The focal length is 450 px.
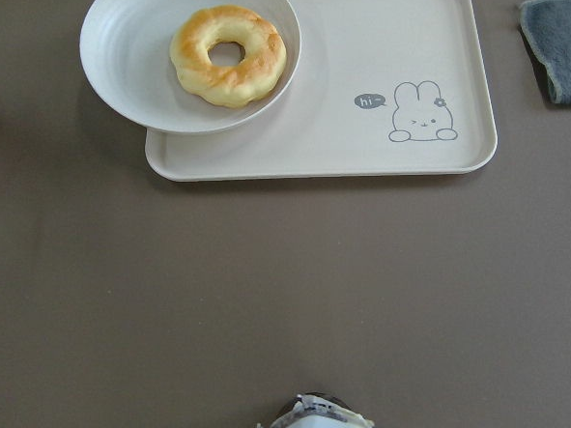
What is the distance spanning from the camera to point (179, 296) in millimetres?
364

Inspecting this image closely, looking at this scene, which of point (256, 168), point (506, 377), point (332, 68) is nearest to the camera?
point (506, 377)

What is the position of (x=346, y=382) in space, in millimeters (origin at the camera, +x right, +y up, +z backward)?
(46, -126, -336)

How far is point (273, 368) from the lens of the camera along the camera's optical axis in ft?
1.121

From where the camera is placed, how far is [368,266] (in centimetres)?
36.4

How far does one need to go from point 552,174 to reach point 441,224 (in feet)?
0.353

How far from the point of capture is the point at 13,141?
421 millimetres

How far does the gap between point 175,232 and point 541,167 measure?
0.319 metres

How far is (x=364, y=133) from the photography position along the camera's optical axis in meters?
0.401

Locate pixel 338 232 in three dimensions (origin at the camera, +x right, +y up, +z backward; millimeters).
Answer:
(44, -15, -374)

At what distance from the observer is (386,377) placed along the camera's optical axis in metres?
0.335

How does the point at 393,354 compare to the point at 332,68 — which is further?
the point at 332,68

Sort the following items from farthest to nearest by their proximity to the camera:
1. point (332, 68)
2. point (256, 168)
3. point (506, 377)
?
point (332, 68) → point (256, 168) → point (506, 377)

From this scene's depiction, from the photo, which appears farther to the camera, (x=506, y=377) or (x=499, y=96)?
(x=499, y=96)

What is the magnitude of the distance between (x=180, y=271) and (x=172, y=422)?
114 mm

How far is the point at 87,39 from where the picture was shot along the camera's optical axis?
399mm

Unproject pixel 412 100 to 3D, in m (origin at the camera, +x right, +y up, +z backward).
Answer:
(0.116, 0.104, -0.410)

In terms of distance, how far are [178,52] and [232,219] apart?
15.7 cm

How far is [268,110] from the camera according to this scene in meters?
0.414

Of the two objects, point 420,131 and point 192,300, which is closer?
point 192,300

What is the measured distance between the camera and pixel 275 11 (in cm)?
43.1

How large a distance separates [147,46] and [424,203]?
298 millimetres

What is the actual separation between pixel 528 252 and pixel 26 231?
0.424 meters
